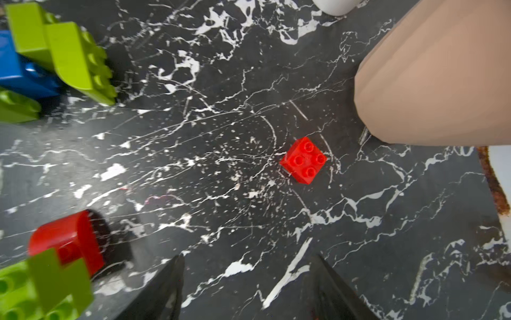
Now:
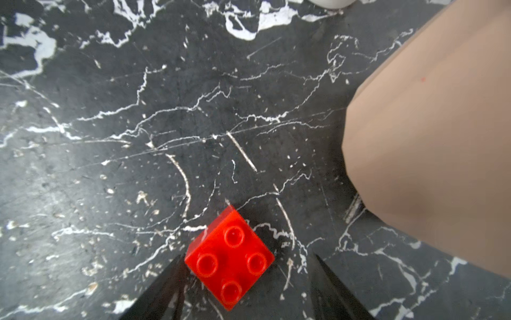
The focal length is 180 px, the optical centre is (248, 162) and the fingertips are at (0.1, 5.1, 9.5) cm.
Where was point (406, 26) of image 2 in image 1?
[387, 18]
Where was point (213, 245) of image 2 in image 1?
[300, 151]
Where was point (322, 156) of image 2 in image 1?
[342, 107]
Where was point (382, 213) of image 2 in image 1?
[382, 133]
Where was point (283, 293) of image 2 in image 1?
[329, 185]
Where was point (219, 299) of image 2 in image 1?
[306, 177]
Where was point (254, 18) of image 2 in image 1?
[295, 30]
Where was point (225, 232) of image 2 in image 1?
[304, 145]
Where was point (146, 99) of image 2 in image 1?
[246, 87]
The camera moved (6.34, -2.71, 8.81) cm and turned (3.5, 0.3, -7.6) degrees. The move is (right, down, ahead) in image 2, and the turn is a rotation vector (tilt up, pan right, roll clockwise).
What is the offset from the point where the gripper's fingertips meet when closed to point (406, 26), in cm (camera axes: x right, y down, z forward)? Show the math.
In image 1: (387, 18)
Lens distortion: small, but non-square pixels can throw off triangulation
Depth ≈ 14.1 cm
Right of the camera ≈ 12.5 cm
Down from the camera ≈ -9.9 cm
From the fingertips = (right, down, depth) − fingertips = (12.5, -9.9, 14.1) − (0.1, 5.1, 9.5) = (12.4, -15.0, 4.6) cm
Between the fingers? no
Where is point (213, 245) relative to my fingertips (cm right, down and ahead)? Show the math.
In image 1: (300, 151)
Lens distortion: small
Without the rotation = (300, 151) rotated by (-3.5, -0.3, 7.6) degrees = (299, 169)
Shift in x = 299 − 213 = 86 px
Pixels from centre = 299 − 248 = 51 px
Depth = (focal length × move right − pixels from centre × move ahead) / shift = (180 × 6.34 − 51 × 8.81) / 86 = (1141.2 − 449.31) / 86 = 691.89 / 86 = 8.0 cm
Right of the camera ≈ -1.5 cm
Down from the camera ≈ 3.5 cm
From the fingertips = (right, down, depth) − fingertips = (-1.5, 3.5, 8.0) − (0.1, 5.1, 9.5) = (-1.6, -1.6, -1.5) cm
Between the fingers? no
